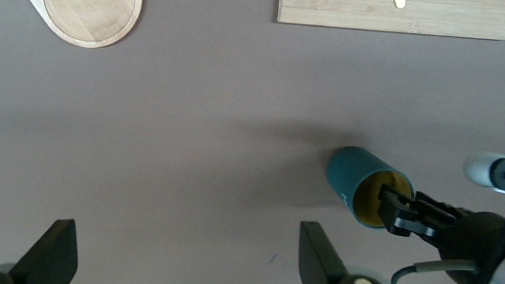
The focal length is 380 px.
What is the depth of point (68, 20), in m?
0.50
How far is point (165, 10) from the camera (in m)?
0.51
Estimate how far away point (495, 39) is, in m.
0.53
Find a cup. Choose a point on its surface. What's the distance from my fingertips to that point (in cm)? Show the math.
Where the fingertips would meet: pixel (187, 242), depth ≈ 16.4 cm
Cup: pixel (357, 173), depth ≈ 47.8 cm
Ahead = object depth - fingertip depth = 47.8 - 16.4 = 31.4 cm
Right of the fingertips ≈ 19.5 cm
Down from the fingertips ≈ 3.2 cm
Distance = √(ahead² + right² + down²) = √(31.4² + 19.5² + 3.2²) = 37.1 cm
